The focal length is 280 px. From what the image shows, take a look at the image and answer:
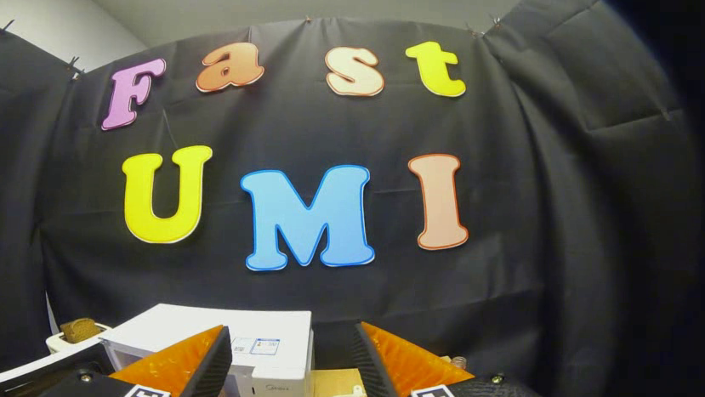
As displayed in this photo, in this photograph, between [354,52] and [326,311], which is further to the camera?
[354,52]

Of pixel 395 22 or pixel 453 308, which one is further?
pixel 395 22

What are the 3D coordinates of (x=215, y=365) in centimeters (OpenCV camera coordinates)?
(-5.9, 8.9, 9.2)

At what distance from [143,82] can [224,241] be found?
0.694 metres

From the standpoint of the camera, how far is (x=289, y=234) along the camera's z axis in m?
0.661

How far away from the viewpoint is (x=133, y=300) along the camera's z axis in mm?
542

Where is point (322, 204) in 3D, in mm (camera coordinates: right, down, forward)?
(-75, 17, 683)

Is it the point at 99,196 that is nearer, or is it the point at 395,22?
the point at 99,196

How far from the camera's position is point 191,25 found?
4.893ft

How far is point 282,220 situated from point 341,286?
244mm

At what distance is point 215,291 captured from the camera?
23.82 inches

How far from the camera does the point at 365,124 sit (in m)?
0.736

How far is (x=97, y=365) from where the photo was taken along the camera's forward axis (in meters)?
0.235

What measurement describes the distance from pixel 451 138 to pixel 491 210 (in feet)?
0.874

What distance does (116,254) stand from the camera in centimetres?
55.1

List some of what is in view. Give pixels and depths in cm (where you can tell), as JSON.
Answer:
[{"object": "door", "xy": [37, 375]}, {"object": "microwave", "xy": [267, 337], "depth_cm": 42.1}]

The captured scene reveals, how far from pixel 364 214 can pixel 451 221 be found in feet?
0.809

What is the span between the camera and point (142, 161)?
61.1 centimetres
